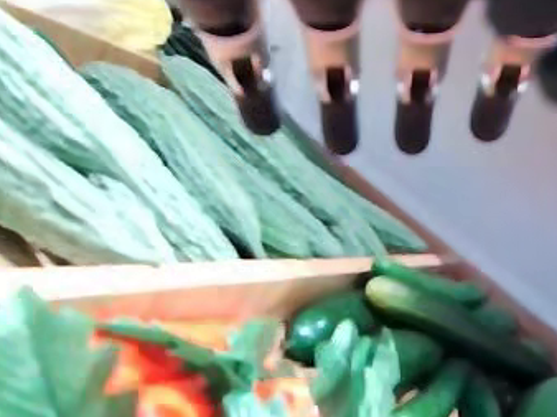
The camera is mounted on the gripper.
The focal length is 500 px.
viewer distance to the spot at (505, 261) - 59cm
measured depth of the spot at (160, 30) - 56cm
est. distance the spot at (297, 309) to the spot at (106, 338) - 18cm
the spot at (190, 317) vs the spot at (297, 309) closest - the spot at (190, 317)
